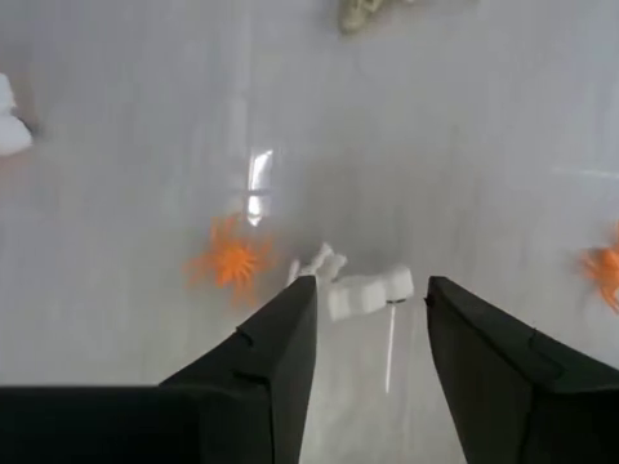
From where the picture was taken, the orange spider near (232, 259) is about 15.6 cm away.
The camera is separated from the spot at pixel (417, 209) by 15.5 cm.
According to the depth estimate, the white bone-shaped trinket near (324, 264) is 15.2 cm from the camera.
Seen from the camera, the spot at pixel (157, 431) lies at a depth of 3.5 cm.
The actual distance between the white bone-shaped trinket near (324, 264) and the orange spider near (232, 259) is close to 3.4 cm.
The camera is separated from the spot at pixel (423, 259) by 15.7 cm.
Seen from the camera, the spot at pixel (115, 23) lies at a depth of 15.1 cm.
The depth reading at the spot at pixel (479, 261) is 15.6 cm.
